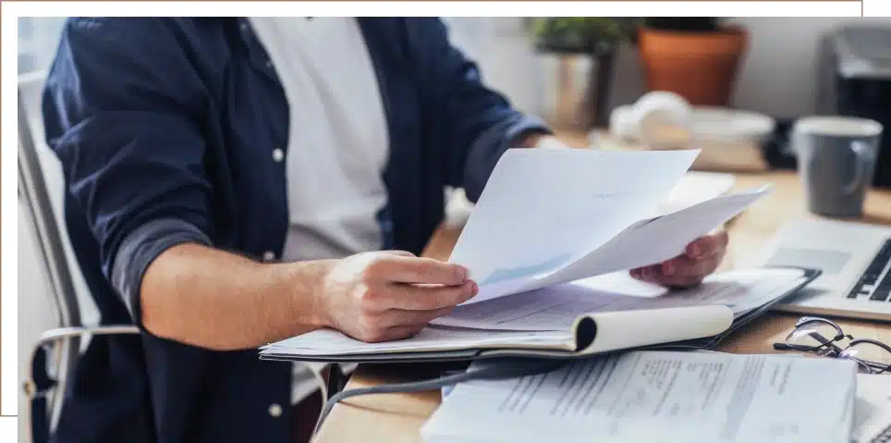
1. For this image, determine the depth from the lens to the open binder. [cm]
106 cm
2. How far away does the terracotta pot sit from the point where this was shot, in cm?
215 cm
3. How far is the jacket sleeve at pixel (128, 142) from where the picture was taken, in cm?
139 cm
